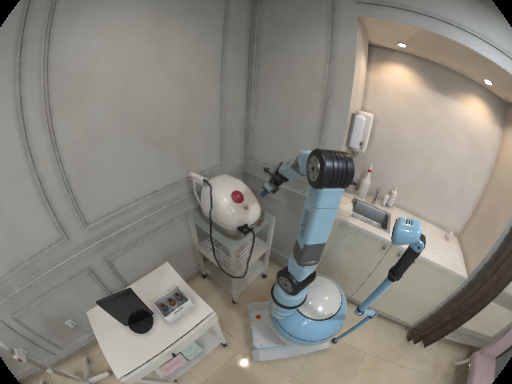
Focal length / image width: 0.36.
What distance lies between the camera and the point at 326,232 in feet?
1.803

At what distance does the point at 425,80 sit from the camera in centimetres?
80.0

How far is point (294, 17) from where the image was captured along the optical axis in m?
0.817

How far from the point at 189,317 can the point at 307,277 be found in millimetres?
556

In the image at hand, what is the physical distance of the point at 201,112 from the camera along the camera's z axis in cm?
110.3

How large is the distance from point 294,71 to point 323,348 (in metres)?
2.063

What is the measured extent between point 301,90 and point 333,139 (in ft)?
1.273

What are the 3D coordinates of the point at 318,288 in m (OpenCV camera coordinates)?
(0.357, 0.552, 0.907)

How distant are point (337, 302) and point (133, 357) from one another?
1073 mm

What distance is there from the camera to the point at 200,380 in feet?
2.708

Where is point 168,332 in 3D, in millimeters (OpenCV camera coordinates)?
(-382, 613, 570)

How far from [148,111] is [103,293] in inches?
51.15

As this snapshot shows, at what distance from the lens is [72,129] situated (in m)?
0.513

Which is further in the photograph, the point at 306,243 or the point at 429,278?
the point at 429,278

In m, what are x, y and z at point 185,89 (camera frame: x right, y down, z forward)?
(-0.428, -0.622, 0.936)

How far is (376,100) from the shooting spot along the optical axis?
1.167 metres

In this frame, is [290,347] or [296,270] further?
[290,347]

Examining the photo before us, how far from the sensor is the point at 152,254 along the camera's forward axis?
1179mm

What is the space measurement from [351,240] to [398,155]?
2.763 feet

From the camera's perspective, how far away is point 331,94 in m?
0.951

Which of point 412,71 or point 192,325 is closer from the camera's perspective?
point 192,325
